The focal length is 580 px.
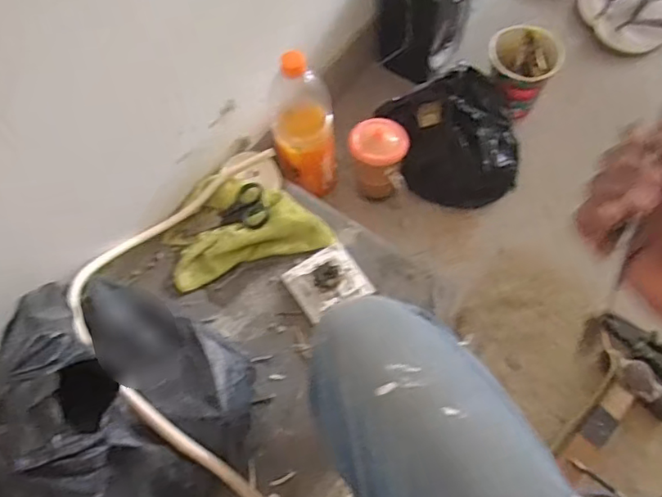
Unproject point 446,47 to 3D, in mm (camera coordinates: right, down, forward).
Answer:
(195, -338, 965)

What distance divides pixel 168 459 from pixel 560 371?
50.0 centimetres

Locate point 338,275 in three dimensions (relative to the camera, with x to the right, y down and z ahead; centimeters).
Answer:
(1.0, 3.3, 71.9)

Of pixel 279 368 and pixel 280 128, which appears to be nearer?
pixel 279 368

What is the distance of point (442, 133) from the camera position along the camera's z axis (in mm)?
842

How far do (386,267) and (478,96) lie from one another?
30.9cm

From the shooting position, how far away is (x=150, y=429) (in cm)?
55.9

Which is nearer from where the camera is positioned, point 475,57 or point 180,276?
point 180,276

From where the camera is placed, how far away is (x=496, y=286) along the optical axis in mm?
814

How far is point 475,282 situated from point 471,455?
0.399 meters

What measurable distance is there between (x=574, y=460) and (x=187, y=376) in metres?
0.470

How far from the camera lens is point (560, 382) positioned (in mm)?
746

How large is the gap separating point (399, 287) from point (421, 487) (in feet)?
0.999

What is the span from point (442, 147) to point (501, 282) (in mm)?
215

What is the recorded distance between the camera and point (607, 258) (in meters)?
0.334

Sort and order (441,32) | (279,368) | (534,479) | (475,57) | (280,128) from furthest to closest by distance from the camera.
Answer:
(475,57) > (441,32) > (280,128) > (279,368) > (534,479)

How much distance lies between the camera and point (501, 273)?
824 millimetres

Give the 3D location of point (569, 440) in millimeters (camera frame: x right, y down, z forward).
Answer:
(302, 242, 717)

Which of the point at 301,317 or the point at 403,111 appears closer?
the point at 301,317

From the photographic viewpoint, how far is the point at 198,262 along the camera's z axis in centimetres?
74.7

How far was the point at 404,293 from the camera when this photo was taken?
71.9 centimetres

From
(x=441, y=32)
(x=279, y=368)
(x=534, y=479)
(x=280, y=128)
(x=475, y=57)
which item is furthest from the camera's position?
(x=475, y=57)

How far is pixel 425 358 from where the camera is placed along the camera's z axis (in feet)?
1.651
